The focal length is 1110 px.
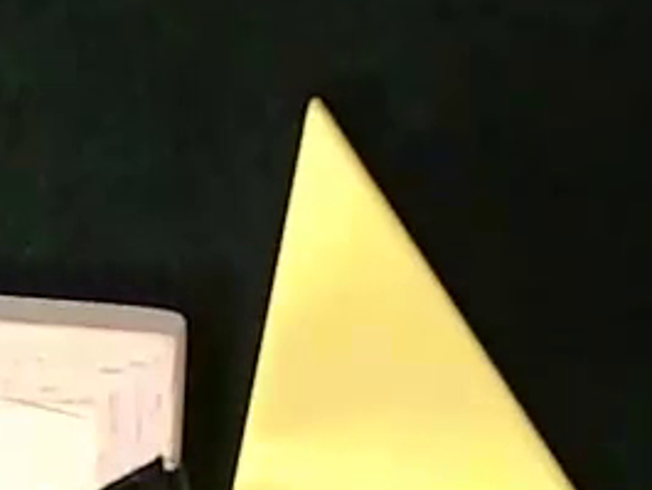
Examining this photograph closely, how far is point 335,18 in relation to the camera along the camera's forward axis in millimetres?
126

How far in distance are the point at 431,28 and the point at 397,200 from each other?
0.064 feet

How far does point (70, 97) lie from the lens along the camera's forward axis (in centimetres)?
12.8

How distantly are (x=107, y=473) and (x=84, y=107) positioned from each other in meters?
0.047

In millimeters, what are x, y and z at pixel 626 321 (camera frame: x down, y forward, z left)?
(9, 137, -36)

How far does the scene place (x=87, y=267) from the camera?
0.134 m

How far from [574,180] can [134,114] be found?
0.051 m

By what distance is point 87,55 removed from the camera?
0.127 meters

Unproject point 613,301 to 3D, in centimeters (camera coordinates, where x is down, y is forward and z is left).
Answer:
(0.7, 13.6, -3.4)

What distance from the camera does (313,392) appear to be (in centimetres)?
13.6

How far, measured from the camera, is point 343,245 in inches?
5.15

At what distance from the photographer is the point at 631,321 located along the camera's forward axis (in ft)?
0.449

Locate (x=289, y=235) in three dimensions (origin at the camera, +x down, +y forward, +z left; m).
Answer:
(-0.001, 0.131, 0.004)

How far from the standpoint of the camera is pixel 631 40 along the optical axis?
0.127m

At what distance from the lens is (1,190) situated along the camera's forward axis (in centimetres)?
13.1

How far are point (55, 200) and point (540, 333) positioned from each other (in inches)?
2.38
